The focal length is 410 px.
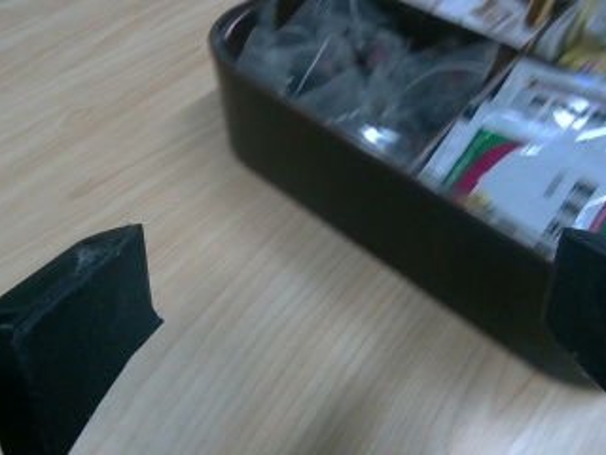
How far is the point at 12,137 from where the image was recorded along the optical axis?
24.9 centimetres

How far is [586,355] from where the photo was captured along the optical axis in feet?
0.25

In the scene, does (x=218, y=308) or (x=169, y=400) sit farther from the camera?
(x=218, y=308)

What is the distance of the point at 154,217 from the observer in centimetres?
21.6

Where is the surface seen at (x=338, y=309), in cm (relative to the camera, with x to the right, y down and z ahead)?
(1.6, 3.8, 18.7)

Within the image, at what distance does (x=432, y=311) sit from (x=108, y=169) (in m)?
0.19

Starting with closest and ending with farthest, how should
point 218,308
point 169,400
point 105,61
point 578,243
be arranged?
point 578,243, point 169,400, point 218,308, point 105,61

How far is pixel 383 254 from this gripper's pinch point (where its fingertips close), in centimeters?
8.8

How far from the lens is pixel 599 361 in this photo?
75 millimetres

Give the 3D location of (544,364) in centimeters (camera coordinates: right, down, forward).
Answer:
(9.9, 5.6, 16.6)

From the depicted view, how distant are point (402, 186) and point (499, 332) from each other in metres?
0.08

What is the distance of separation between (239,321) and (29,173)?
0.15 metres

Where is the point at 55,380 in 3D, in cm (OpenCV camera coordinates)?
(-3.7, 2.3, 6.1)

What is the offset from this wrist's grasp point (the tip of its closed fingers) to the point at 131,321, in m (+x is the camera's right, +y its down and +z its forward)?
(-0.045, 0.012, -0.033)

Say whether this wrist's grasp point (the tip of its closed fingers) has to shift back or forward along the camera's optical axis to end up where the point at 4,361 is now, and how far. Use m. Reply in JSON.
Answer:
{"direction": "back", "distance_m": 0.057}

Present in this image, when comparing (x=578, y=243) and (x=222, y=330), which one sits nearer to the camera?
(x=578, y=243)

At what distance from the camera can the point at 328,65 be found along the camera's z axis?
0.654 ft

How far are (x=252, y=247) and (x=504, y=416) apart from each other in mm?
132

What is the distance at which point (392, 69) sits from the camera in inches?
8.42

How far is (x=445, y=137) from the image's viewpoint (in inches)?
7.16

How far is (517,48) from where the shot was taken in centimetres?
21.3

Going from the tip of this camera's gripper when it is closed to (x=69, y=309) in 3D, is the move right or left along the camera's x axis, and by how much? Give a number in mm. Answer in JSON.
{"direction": "left", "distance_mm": 48}

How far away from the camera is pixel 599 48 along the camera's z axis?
0.22 meters

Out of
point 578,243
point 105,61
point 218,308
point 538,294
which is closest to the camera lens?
point 578,243

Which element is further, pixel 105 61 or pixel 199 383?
pixel 105 61

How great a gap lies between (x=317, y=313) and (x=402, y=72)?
13.3 cm

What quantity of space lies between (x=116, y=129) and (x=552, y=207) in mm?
238
